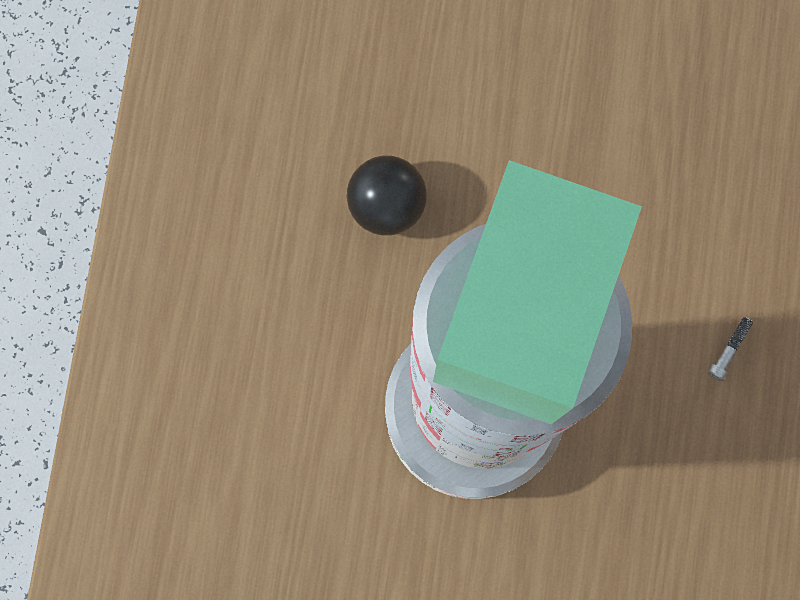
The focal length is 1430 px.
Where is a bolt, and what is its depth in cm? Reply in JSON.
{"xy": [730, 350], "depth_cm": 69.6}
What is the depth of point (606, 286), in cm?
37.1
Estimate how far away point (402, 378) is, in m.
0.67
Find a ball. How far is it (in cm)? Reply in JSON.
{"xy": [386, 195], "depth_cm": 67.7}
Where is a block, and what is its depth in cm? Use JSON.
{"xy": [536, 294], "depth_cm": 37.1}
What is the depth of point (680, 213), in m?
0.71
